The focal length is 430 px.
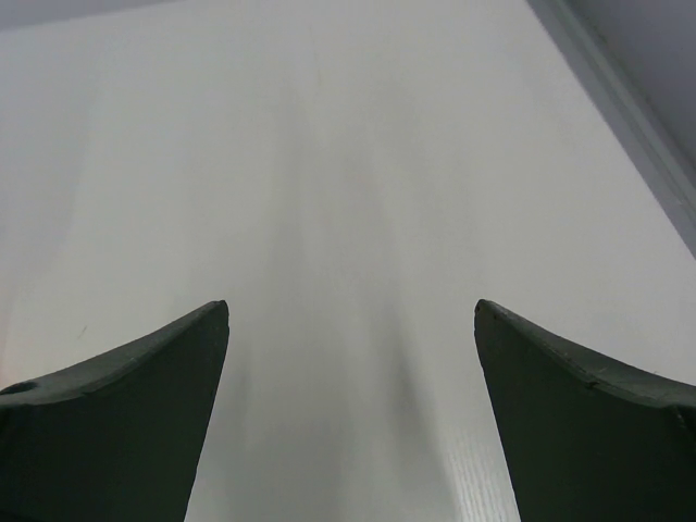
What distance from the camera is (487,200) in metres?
0.31

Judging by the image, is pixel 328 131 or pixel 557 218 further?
pixel 328 131

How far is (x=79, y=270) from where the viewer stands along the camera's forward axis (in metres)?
0.31

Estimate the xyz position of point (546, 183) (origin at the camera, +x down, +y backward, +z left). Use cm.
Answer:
(-6.0, -31.5, -14.4)

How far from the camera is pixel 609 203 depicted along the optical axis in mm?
302

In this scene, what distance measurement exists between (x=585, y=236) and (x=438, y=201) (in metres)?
0.10

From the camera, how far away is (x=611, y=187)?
1.015 feet

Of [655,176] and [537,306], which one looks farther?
[655,176]

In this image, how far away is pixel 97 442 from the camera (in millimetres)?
74

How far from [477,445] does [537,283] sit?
11.1cm

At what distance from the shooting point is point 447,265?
28.8cm

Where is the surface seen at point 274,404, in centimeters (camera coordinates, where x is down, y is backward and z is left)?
(8.3, -25.2, 4.7)

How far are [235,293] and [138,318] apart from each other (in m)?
0.07

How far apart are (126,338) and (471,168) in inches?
10.84

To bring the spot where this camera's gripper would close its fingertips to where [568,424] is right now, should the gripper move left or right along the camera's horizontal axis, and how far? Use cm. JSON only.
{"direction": "right", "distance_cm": 4.5}

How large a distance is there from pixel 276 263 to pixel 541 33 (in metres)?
0.34

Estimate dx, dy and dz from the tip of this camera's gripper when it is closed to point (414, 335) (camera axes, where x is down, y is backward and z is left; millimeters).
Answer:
(28, -116, -40)

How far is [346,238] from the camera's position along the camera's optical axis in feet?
1.00

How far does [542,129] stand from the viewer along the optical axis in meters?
0.34

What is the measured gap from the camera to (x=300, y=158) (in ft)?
1.13

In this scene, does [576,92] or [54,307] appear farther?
[576,92]

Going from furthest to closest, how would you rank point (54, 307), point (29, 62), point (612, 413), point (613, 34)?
point (29, 62) → point (613, 34) → point (54, 307) → point (612, 413)

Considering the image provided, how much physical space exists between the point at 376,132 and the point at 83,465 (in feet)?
1.06

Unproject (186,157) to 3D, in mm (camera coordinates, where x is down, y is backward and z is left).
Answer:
(-90, -356, 140)

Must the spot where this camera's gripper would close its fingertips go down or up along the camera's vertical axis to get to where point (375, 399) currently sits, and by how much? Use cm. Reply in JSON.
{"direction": "down", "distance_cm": 6.3}

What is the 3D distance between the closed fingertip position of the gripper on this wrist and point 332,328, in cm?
12.6

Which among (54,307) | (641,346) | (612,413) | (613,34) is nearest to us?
(612,413)
